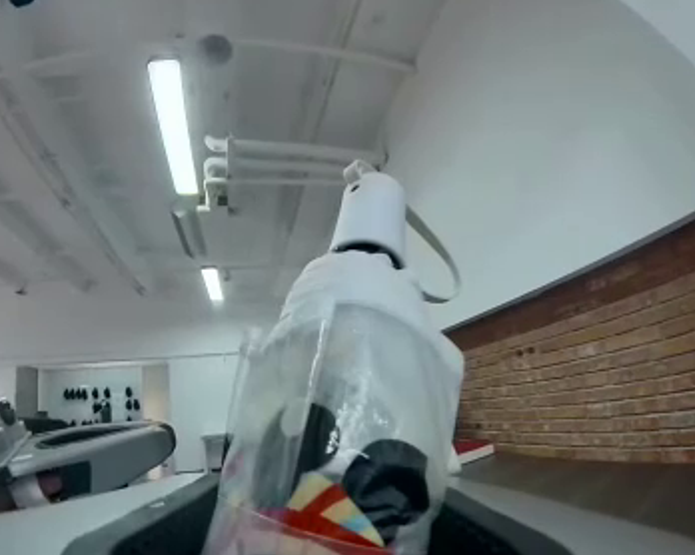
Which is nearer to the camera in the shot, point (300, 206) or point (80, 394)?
point (300, 206)

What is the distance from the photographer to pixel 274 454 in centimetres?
7.0

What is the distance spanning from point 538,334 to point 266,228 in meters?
3.337

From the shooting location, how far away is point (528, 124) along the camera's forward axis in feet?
3.889

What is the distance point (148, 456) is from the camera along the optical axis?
12.5 centimetres

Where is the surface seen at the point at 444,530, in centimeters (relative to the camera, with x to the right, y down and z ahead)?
(3.2, 7.6, 7.2)

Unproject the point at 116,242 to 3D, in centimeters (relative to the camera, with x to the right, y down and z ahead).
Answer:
(-321.9, -61.0, 359.6)

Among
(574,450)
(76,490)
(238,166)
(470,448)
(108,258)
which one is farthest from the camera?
(108,258)

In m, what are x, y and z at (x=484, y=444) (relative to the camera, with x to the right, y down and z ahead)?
(0.693, 0.790, 1.278)

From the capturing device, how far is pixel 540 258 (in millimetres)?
1163

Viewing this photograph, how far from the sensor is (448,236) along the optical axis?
173.7 cm

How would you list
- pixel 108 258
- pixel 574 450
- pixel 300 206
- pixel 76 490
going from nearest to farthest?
pixel 76 490 < pixel 574 450 < pixel 300 206 < pixel 108 258

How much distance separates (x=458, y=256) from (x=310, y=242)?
9.090ft

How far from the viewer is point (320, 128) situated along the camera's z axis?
8.083 feet

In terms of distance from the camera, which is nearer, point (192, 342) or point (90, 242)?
point (90, 242)

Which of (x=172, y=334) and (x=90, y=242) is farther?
(x=172, y=334)

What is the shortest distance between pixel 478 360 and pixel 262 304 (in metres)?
4.597

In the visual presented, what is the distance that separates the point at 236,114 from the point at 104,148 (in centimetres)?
136.8

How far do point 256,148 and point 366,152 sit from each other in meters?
0.844

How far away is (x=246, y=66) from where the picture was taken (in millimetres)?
1977

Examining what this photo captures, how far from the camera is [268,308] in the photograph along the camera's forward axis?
558.7 centimetres

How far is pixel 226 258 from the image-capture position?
4.120m

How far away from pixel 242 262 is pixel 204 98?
2.486 metres
